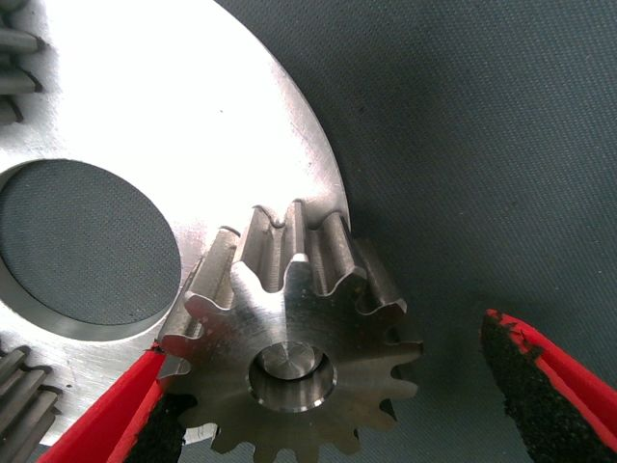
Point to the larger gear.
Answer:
[289,347]

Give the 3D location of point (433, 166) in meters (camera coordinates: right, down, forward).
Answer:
(0.031, -0.016, 0.098)

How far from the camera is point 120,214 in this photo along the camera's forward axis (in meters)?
0.096

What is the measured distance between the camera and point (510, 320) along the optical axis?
0.091 metres

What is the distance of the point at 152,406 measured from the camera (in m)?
0.068

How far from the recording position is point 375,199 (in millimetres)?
100

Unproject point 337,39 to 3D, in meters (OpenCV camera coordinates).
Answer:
(0.005, -0.043, 0.085)

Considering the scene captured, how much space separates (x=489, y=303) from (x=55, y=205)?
125 millimetres

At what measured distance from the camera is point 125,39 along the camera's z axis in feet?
0.251

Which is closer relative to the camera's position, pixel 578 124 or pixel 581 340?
pixel 578 124

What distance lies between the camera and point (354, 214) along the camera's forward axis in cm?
10.1

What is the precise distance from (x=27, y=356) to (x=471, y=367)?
134 millimetres

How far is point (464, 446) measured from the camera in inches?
5.25

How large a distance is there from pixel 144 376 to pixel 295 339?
0.101 feet

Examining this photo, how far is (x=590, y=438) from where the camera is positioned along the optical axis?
6.1 centimetres

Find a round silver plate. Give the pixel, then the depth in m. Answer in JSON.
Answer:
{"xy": [194, 107], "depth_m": 0.083}

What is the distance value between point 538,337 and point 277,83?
0.080m

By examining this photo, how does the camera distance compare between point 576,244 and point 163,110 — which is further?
point 576,244
